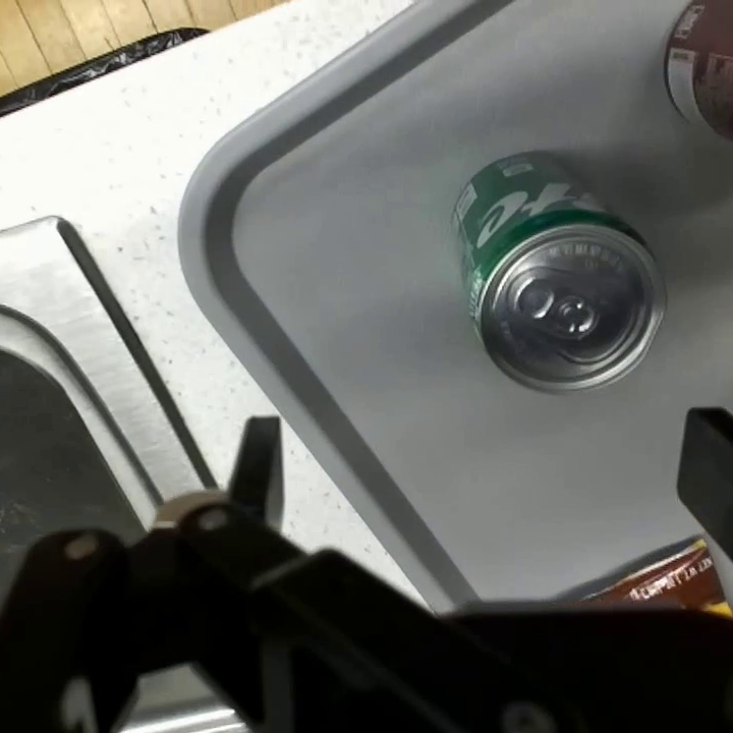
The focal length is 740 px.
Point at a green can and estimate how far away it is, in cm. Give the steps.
Pixel: (564, 286)
Edge pixels: (469, 314), (635, 231)
Apparent span = sqrt((635 - 469)^2 + (314 - 231)^2) = 186 px
Physical span ≈ 5.2 cm
Distance from the camera = focal length * physical span / apparent span = 740 * 5.2 / 186 = 20.7 cm
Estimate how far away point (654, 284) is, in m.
0.215
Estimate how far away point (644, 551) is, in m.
0.382
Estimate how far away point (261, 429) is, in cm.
14.8
